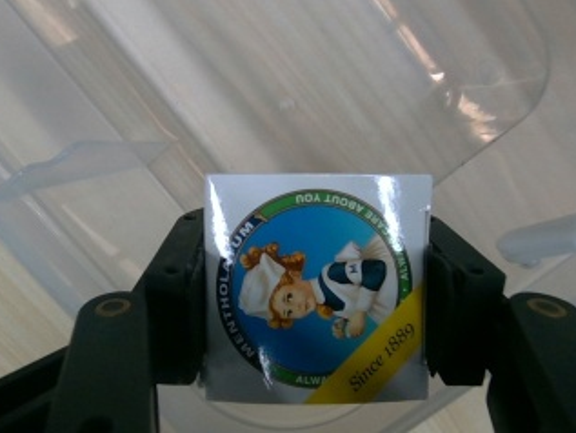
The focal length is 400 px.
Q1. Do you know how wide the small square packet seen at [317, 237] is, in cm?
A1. 4.4 centimetres

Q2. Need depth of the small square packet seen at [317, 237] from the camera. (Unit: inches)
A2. 3.2 inches

